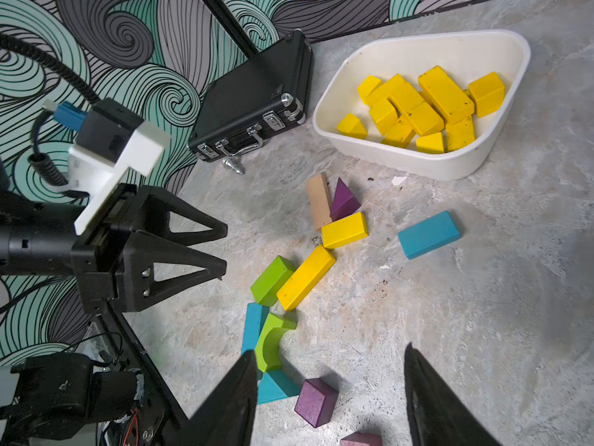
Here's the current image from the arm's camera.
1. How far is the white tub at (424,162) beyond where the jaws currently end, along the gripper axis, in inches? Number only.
8.0
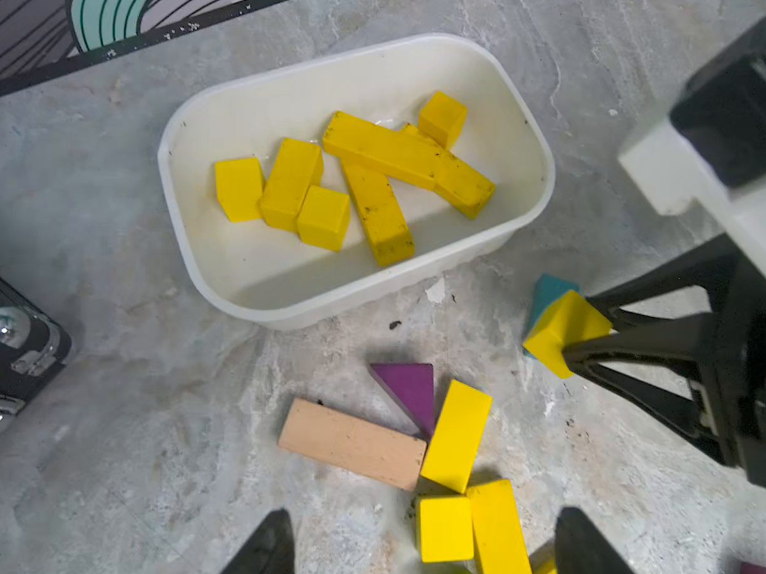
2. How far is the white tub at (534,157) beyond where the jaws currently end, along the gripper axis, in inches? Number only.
9.9
